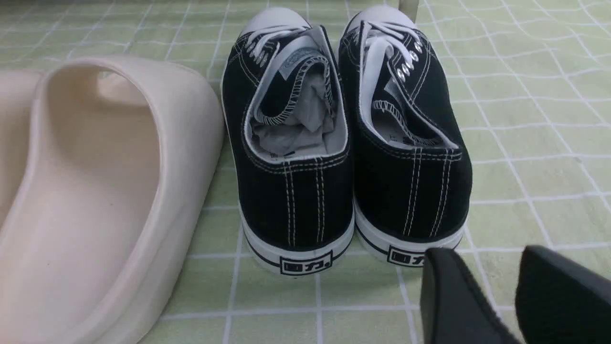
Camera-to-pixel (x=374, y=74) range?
25.6 centimeters
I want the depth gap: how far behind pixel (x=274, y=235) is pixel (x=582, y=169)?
9.5 centimeters
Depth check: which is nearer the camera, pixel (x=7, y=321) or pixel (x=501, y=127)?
pixel (x=7, y=321)
